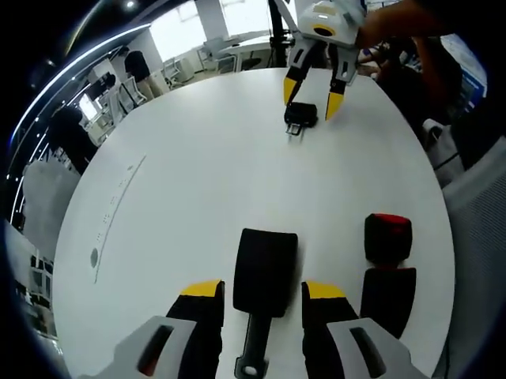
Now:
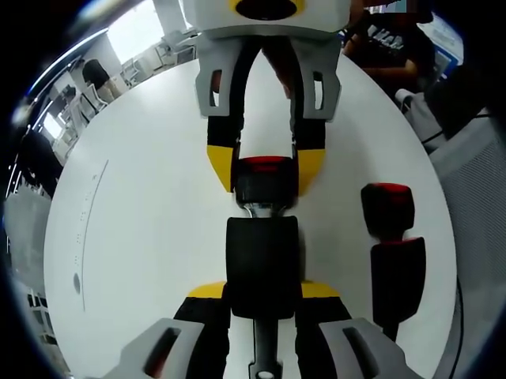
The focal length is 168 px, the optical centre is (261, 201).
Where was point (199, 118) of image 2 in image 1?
[236, 131]
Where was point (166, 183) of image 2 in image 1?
[199, 185]
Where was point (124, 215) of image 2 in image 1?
[155, 205]
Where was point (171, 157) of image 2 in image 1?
[206, 163]
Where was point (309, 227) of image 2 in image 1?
[315, 243]
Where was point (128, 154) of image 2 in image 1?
[166, 152]
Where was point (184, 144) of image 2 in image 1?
[220, 153]
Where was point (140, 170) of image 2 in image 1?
[176, 168]
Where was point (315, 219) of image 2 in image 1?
[322, 237]
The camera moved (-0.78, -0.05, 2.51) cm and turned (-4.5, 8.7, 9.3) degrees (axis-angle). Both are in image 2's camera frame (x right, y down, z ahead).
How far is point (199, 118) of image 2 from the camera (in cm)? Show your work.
In image 1: (236, 131)
Lens distortion: too large to triangulate
Depth ≈ 21.8 cm
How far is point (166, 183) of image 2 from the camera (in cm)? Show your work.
In image 1: (199, 185)
Lens distortion: too large to triangulate
Depth ≈ 17.6 cm
